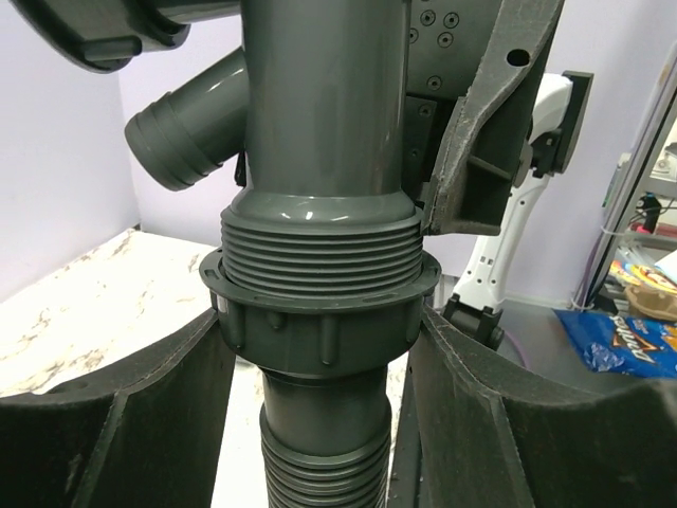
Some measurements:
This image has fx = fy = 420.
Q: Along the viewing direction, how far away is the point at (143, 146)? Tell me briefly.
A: About 107 mm.
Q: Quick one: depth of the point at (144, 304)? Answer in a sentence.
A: The depth is 755 mm.
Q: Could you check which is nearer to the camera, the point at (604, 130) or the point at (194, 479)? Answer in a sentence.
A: The point at (194, 479) is closer.
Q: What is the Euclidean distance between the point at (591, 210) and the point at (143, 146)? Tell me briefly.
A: Just about 860 mm.
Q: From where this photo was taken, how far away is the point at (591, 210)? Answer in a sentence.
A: The camera is 782 mm from the point at (591, 210).
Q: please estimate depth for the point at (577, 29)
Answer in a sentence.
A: That's 663 mm.
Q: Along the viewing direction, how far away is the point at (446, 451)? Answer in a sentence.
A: I'd estimate 95 mm.
